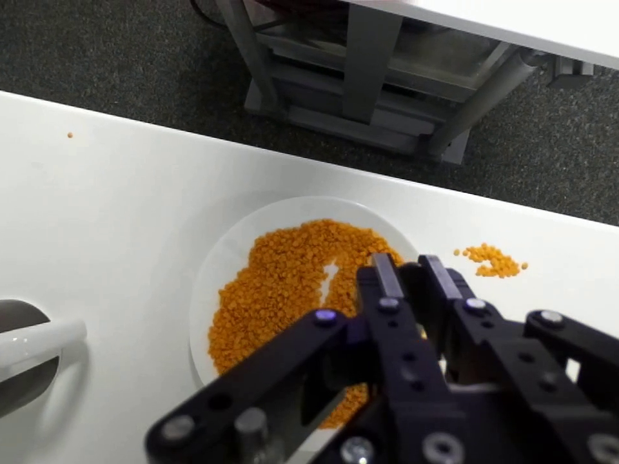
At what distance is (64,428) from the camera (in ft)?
1.199

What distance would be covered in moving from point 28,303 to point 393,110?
0.967 metres

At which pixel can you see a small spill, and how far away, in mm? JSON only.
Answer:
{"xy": [494, 261], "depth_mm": 351}

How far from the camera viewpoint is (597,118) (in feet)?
4.041

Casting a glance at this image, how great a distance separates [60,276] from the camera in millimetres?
371

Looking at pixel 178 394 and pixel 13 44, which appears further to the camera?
pixel 13 44

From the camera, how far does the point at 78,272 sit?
37.1 centimetres

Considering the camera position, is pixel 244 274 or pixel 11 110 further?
pixel 11 110

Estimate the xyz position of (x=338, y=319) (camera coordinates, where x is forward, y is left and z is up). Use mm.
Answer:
(118, -7, -22)

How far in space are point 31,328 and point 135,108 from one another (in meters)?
1.049

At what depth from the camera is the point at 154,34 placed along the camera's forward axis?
1.274 metres

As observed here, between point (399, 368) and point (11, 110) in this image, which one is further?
point (11, 110)

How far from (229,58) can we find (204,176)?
997mm

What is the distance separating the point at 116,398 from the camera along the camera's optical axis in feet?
1.193

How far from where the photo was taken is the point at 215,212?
0.366 metres

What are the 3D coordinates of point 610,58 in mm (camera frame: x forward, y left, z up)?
(532, -351, 202)

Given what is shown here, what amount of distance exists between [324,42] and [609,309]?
775mm

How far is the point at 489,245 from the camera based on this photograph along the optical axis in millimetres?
353
